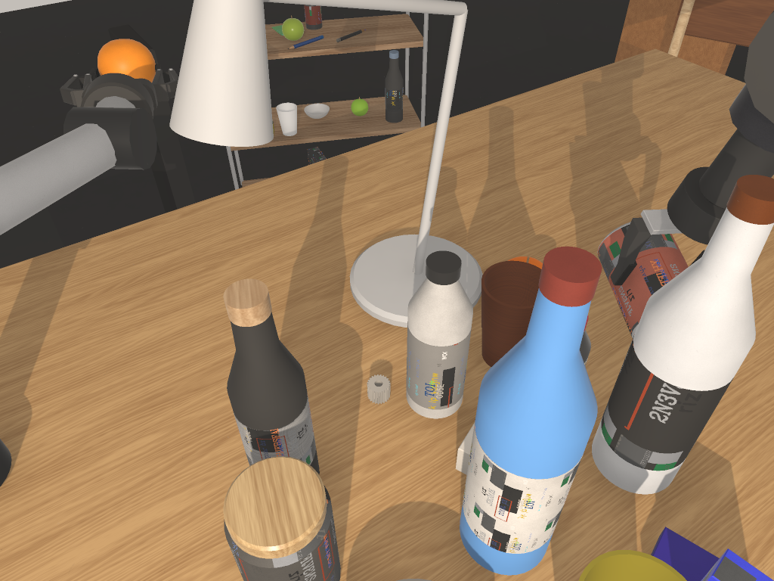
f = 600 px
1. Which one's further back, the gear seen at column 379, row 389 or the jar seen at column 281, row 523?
gear
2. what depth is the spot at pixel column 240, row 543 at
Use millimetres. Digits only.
389
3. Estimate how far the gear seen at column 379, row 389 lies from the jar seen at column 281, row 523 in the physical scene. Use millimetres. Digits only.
231
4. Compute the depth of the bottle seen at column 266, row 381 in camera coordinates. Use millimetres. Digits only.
440
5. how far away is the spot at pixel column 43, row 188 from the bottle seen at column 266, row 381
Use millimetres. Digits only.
271
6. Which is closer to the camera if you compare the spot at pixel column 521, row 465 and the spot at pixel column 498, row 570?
spot at pixel column 521, row 465
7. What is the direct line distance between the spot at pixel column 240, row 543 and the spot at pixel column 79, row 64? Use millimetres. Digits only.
3506
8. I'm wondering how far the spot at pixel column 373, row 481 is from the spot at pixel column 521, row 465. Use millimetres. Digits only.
208
